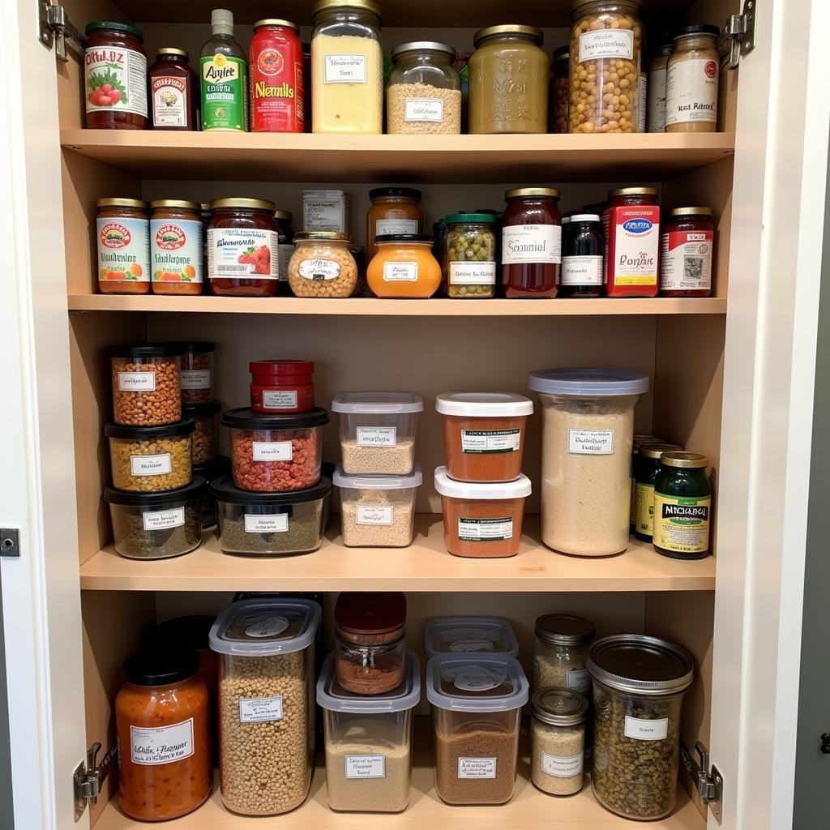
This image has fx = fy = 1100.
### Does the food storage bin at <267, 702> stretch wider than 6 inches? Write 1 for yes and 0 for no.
0

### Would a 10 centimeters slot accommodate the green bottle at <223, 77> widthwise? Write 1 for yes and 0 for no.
1

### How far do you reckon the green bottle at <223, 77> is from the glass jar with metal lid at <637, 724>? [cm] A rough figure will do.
92

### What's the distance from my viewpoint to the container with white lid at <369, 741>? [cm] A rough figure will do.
137

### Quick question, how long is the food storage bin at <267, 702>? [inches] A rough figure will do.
10

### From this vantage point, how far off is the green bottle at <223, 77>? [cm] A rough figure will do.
129

